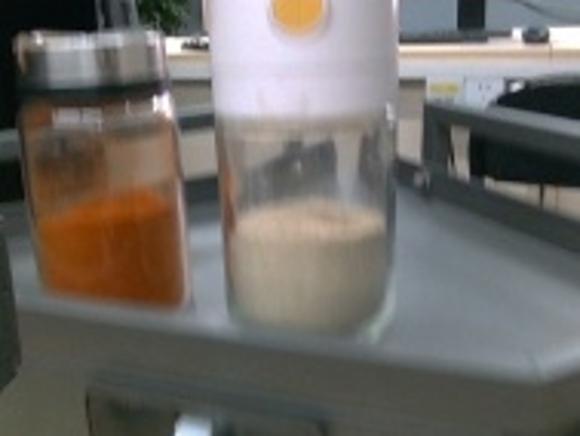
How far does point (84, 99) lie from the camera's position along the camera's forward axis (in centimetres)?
23.1

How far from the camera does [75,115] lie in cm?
23.2

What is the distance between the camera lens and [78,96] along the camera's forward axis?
0.231m

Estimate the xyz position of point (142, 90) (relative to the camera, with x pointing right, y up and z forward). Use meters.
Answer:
(-0.054, 0.046, 0.241)

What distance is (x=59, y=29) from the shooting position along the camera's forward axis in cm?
148.4

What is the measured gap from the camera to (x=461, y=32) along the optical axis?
1.800m

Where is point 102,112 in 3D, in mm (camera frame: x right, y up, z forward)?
(-66, 37, 234)

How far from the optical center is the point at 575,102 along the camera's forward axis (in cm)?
87.1

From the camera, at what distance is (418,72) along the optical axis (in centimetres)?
154.7

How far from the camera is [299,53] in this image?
0.670 ft

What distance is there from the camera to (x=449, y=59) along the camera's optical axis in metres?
1.518

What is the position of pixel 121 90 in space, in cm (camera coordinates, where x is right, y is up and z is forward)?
(-6.0, 4.5, 23.5)
